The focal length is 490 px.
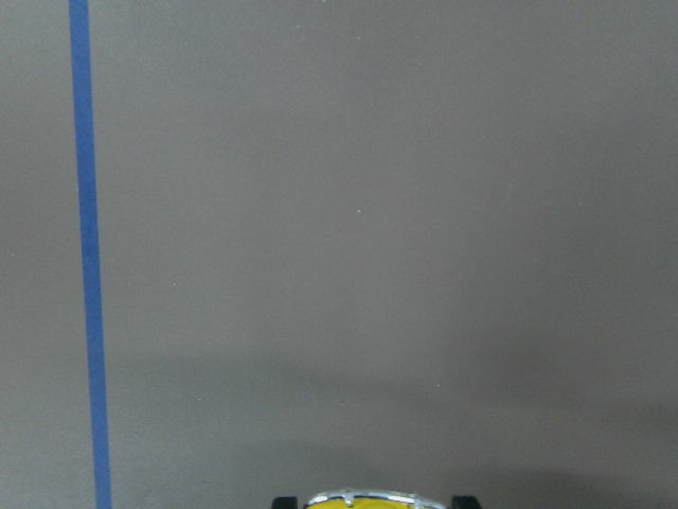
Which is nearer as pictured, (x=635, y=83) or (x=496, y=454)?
(x=635, y=83)

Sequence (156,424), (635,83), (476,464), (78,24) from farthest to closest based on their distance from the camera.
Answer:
1. (156,424)
2. (476,464)
3. (78,24)
4. (635,83)

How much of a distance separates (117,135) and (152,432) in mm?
163

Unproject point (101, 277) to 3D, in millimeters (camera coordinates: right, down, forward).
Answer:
(-126, 11, 261)

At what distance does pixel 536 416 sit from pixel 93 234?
0.244 metres

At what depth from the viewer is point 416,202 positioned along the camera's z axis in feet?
0.756

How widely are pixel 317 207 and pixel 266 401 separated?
10.9 centimetres

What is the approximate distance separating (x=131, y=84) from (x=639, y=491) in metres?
0.322

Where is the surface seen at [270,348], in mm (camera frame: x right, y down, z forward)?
(-36, 48, 256)

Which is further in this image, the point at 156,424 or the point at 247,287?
the point at 156,424

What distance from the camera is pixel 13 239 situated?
26.2cm

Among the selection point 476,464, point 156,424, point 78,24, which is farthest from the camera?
point 156,424

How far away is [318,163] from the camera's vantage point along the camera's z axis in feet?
0.763

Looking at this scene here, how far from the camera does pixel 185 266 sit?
253 mm

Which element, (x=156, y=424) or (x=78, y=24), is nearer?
(x=78, y=24)

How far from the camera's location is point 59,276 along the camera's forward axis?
0.264 m

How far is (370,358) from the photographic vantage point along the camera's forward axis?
250 millimetres

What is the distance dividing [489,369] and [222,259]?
0.144 metres

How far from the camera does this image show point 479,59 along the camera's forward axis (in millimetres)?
213

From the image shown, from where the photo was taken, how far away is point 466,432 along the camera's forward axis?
252 millimetres

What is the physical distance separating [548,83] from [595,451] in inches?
7.06

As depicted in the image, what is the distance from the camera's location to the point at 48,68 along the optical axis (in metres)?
0.240

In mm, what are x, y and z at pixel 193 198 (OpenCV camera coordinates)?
(-72, -29, 244)
